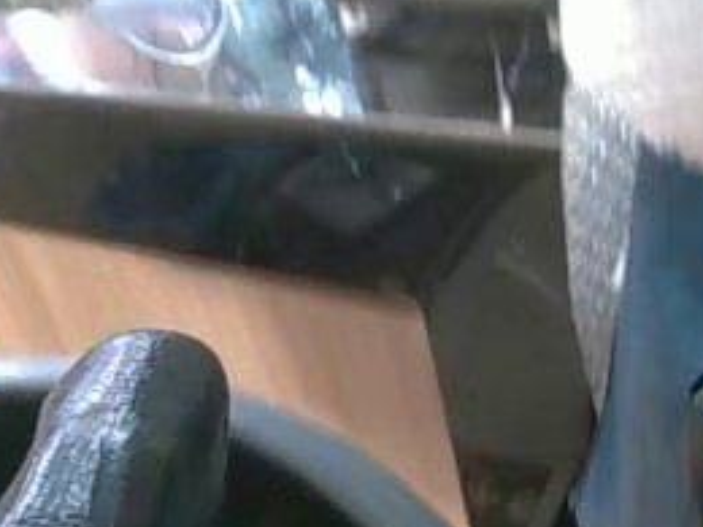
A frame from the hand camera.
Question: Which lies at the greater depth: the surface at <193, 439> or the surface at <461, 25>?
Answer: The surface at <461, 25>.

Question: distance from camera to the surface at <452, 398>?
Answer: About 51.9cm.

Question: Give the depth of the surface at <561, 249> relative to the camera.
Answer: About 42.0cm.

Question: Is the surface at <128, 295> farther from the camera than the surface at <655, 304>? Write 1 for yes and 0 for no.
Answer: 1

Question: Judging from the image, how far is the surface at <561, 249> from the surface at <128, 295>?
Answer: About 31.8cm.

